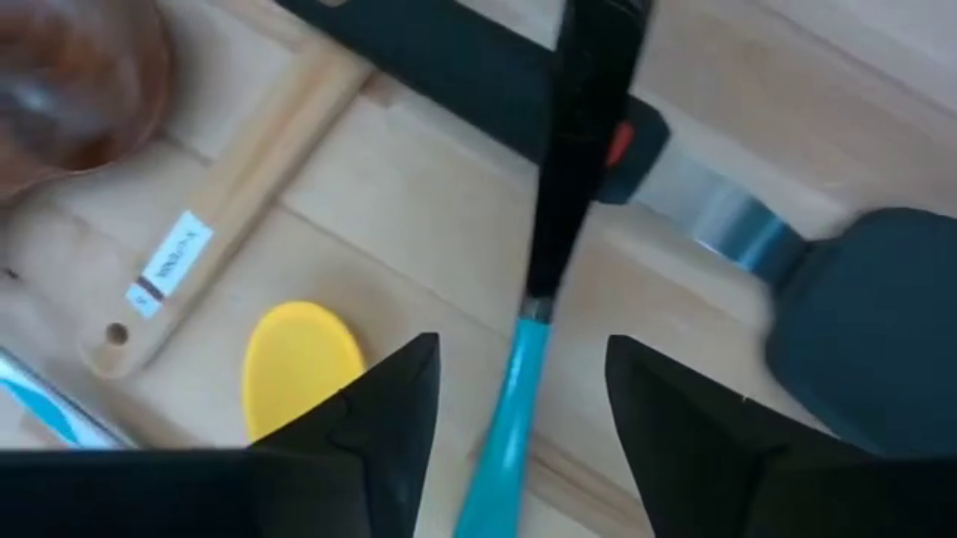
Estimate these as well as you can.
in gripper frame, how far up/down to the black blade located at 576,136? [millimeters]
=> The up/down move of the end effector in its own frame that lines it up with the black blade located at 576,136 is 46 mm up.
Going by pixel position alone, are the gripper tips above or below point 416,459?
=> In the frame, the gripper tips are above point 416,459.
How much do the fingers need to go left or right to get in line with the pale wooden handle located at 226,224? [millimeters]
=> For the pale wooden handle located at 226,224: 95 mm left.
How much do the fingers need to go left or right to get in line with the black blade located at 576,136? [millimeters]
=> For the black blade located at 576,136: 13 mm right.
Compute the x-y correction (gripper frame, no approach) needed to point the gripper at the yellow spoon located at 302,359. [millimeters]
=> In gripper coordinates, pointing the fingers straight at the yellow spoon located at 302,359 calls for a shift of 68 mm left and 26 mm down.
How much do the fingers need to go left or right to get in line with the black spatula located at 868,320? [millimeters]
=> For the black spatula located at 868,320: 104 mm right.
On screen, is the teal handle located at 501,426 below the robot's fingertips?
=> Yep.
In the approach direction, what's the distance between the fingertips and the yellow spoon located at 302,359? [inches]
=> It's 1.6 in.
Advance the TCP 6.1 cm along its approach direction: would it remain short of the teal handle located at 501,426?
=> nope
